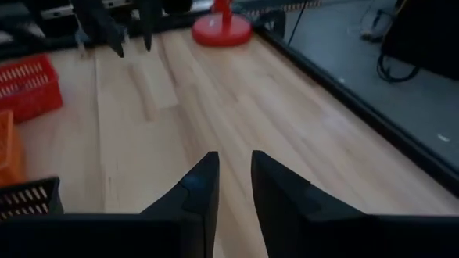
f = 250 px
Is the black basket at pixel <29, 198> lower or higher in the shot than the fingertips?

lower

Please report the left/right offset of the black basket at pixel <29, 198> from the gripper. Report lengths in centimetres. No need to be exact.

left: 21cm

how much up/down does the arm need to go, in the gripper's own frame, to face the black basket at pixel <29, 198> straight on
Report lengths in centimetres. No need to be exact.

down: 12cm

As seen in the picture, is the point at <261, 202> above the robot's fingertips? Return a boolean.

false

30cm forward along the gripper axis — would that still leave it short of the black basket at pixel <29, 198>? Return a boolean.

false

